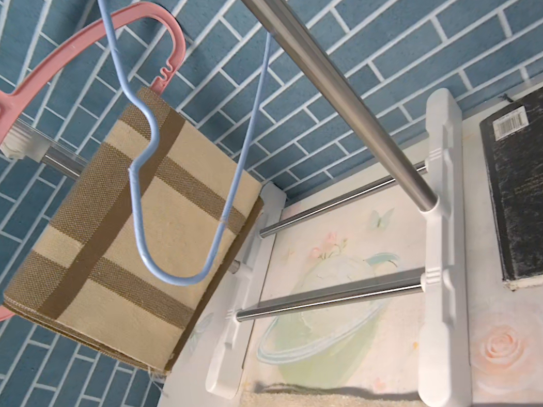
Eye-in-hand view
(1) At what distance from the camera does the spot at (382, 368) appear? Use a full sentence.
Solution: The spot at (382, 368) is at a depth of 14.8 inches.
(2) The spot at (341, 297) is how far from the camera? Use a full sentence.
Solution: The camera sees the spot at (341, 297) at a depth of 17.4 inches.
(3) What is the direct line distance between the spot at (259, 386) and the spot at (44, 405)? Use a full sentence.
Solution: Going straight from the spot at (259, 386) to the spot at (44, 405) covers 17.3 inches.
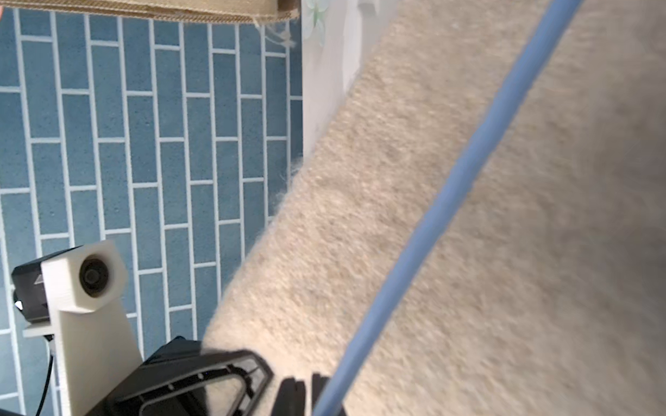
(4) At what distance from the camera does the spot at (33, 140) appear? Use a full sentence.
Solution: The spot at (33, 140) is at a depth of 17.9 inches.
(5) The spot at (58, 291) is how far from the camera? Use a full sentence.
Solution: The camera sees the spot at (58, 291) at a depth of 5.7 inches.
(6) What is the direct line distance between the spot at (12, 235) and the spot at (58, 291)? Use a full sentence.
Solution: Going straight from the spot at (12, 235) to the spot at (58, 291) covers 18.1 inches.
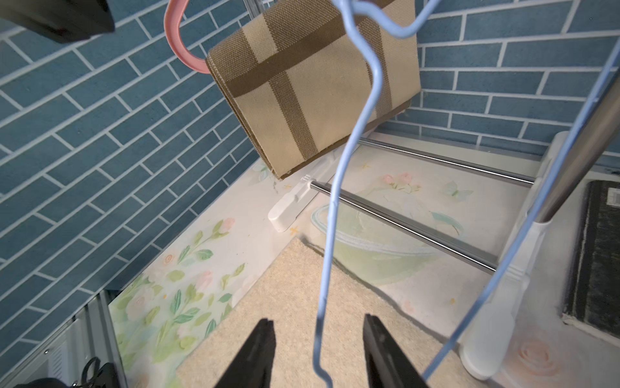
(7) At what distance from the camera does the spot at (189, 248) appear? Use a full sentence.
Solution: The spot at (189, 248) is at a depth of 21.3 inches.
(8) The spot at (124, 317) is how far from the camera? Use a full sentence.
Solution: The camera sees the spot at (124, 317) at a depth of 18.7 inches.
(9) What is the direct line distance between the spot at (86, 54) and the spot at (249, 225)? Use a full sentence.
Solution: Going straight from the spot at (86, 54) to the spot at (249, 225) covers 16.9 inches.
